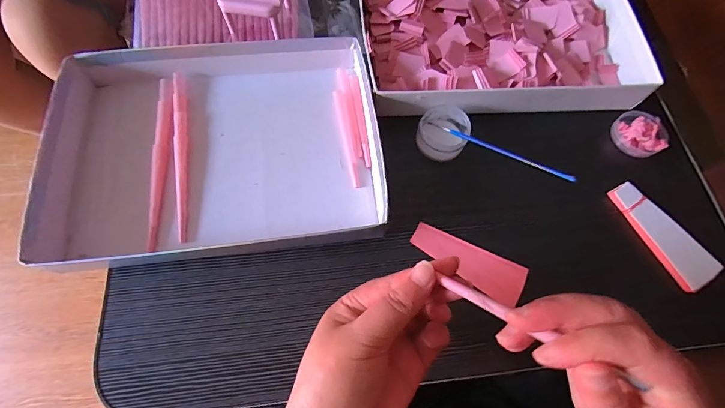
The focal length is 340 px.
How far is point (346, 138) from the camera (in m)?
0.351
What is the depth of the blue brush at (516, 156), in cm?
30.8
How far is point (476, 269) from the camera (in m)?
0.318
